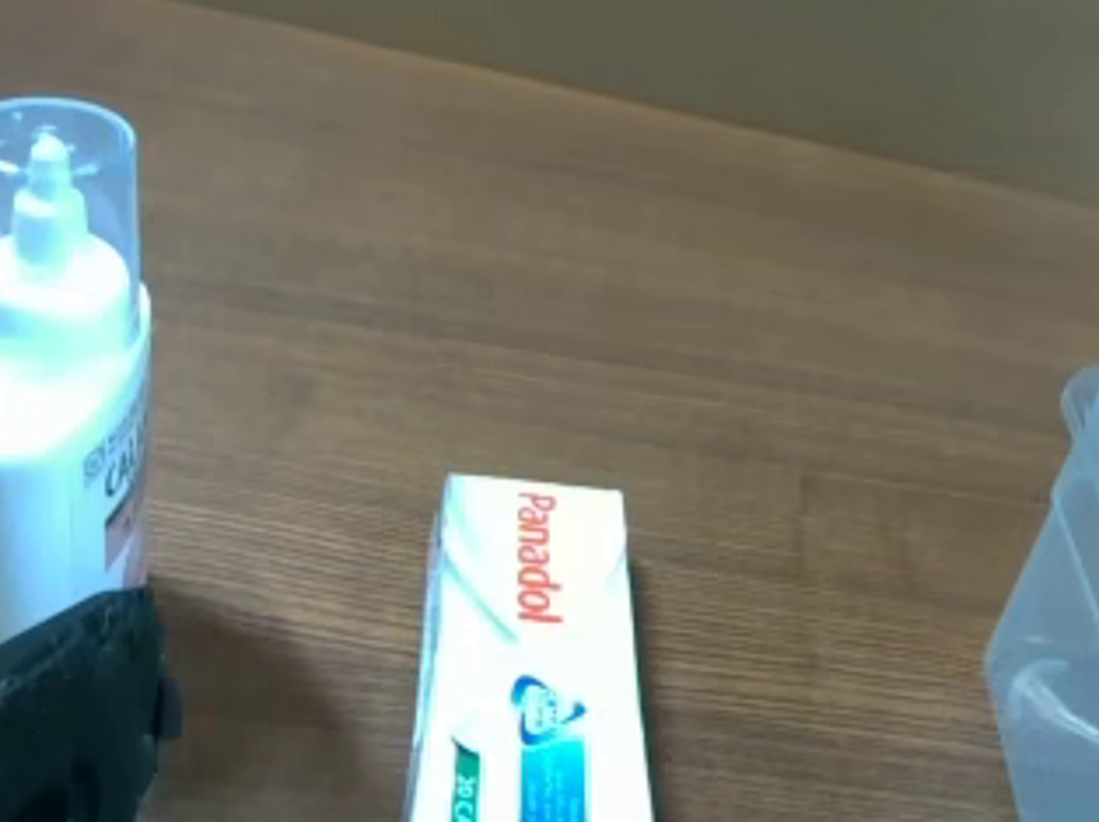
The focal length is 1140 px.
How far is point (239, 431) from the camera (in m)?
0.340
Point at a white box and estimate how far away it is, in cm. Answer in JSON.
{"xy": [526, 781], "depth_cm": 23.7}
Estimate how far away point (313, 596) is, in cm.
29.7
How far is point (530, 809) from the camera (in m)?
0.232
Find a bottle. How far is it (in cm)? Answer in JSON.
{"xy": [43, 365], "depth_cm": 19.8}
